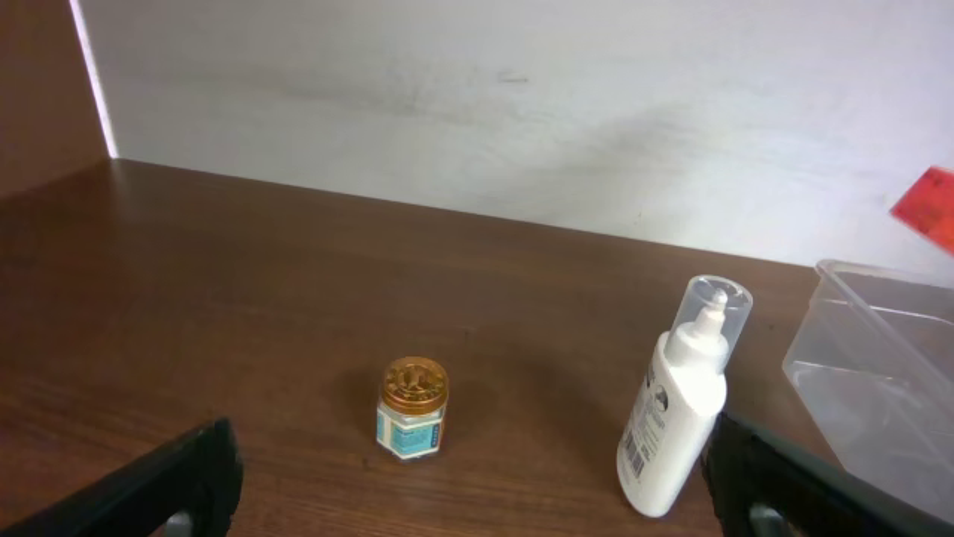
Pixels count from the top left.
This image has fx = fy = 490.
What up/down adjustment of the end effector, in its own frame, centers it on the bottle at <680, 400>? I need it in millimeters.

86 mm down.

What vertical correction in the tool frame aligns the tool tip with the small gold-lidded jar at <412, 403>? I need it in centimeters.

11.2 cm down.

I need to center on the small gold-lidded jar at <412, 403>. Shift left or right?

Left.

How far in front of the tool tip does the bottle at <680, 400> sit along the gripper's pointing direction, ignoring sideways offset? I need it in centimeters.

11.0 cm.

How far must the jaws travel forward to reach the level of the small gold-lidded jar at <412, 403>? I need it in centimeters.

13.7 cm.

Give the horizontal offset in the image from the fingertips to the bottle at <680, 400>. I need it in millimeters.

98 mm to the right.

